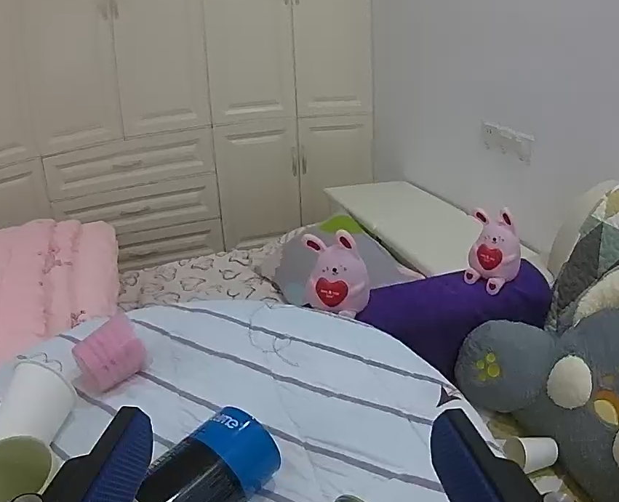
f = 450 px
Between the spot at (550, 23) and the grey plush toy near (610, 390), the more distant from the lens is the spot at (550, 23).
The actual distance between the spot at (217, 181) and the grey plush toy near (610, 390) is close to 180 cm.
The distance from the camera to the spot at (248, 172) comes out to 207 cm.
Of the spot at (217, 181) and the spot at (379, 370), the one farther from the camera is the spot at (217, 181).
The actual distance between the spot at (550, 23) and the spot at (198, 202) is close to 163 cm.
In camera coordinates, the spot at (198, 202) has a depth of 204 cm.
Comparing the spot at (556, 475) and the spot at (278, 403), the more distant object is the spot at (556, 475).
